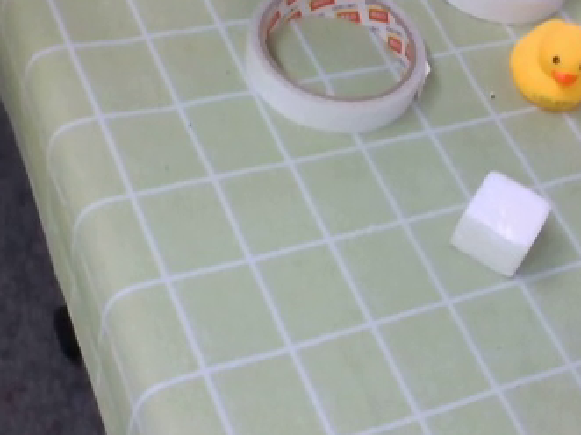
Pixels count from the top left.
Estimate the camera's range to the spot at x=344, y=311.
I'd estimate 19 inches.

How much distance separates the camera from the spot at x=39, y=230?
Maybe 55 inches.

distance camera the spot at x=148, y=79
It's 22 inches away.

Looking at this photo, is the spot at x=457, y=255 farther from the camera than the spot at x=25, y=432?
No.

